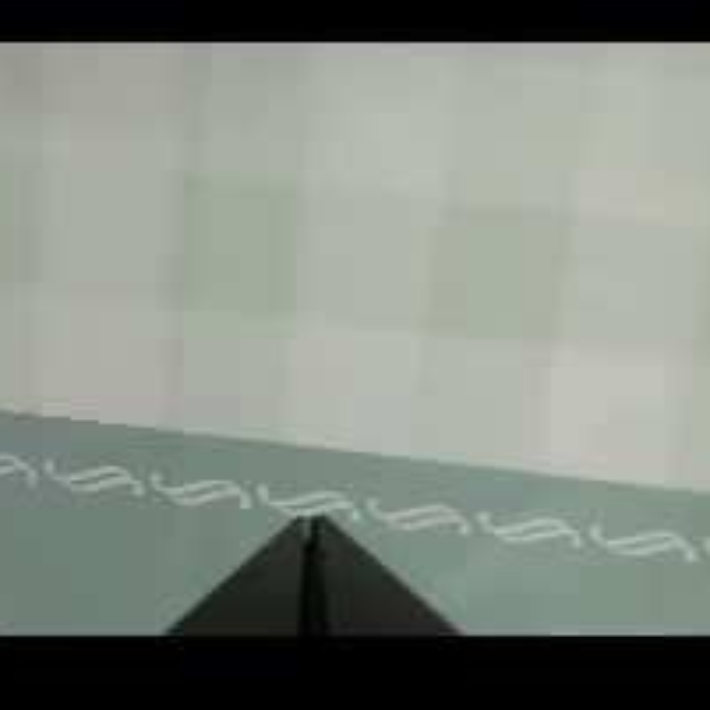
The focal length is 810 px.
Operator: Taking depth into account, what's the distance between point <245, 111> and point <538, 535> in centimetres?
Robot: 16.6
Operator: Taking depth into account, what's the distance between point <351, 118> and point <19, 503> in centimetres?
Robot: 16.9
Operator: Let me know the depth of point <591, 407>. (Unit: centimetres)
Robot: 26.6
